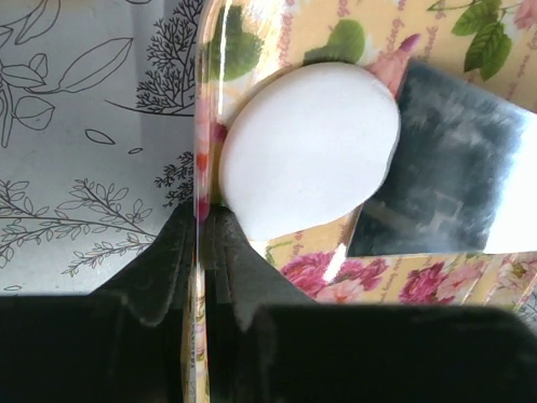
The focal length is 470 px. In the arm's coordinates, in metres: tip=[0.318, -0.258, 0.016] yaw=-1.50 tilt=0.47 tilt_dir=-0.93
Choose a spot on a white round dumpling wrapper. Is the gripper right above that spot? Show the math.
White round dumpling wrapper: at (309, 145)
Going straight down, the gripper lands at: (202, 212)
Offset right in the picture: about 0.030 m
Offset up in the picture: about 0.025 m
Picture right, in the arm's axes = (cos(yaw), sin(yaw)) = (cos(-1.50), sin(-1.50)) = (0.071, -0.997)
Picture up, in the arm's axes = (-sin(yaw), cos(yaw)) = (0.997, 0.071)
Move = offset right * picture right + offset up * picture up = 0.030 * (0.071, -0.997) + 0.025 * (0.997, 0.071) = (0.027, -0.028) m
Target = tip + move = (0.318, -0.258) + (0.027, -0.028) = (0.345, -0.286) m
Distance to move = sqrt(0.027^2 + (-0.028)^2) = 0.039 m
Lined up (within 0.02 m)? 0.039 >= 0.02, so no
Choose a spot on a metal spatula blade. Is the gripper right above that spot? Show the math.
Metal spatula blade: at (504, 185)
Going straight down, the gripper lands at: (202, 212)
Offset right in the picture: about 0.103 m
Offset up in the picture: about 0.001 m
Picture right, in the arm's axes = (cos(yaw), sin(yaw)) = (cos(-1.50), sin(-1.50)) = (0.071, -0.997)
Picture up, in the arm's axes = (-sin(yaw), cos(yaw)) = (0.997, 0.071)
Move = offset right * picture right + offset up * picture up = 0.103 * (0.071, -0.997) + 0.001 * (0.997, 0.071) = (0.008, -0.103) m
Target = tip + move = (0.318, -0.258) + (0.008, -0.103) = (0.326, -0.361) m
Distance to move = sqrt(0.008^2 + (-0.103)^2) = 0.103 m
Lined up (within 0.02 m)? 0.103 >= 0.02, so no
